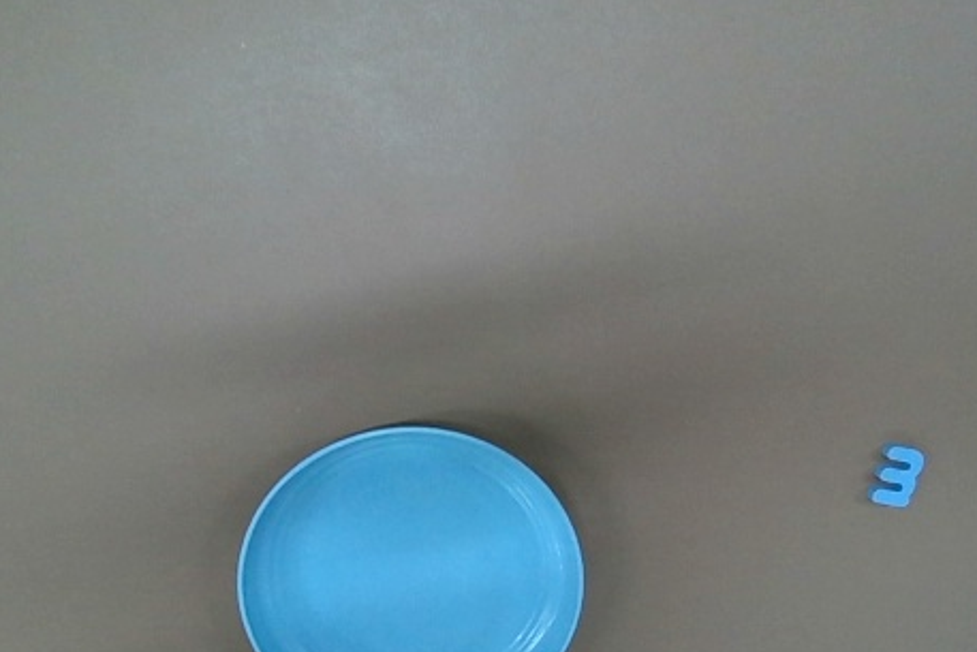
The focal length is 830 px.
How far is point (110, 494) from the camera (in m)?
0.47
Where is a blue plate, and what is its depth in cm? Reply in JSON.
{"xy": [411, 573], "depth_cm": 49.1}
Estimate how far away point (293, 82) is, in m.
0.42
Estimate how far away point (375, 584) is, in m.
0.49
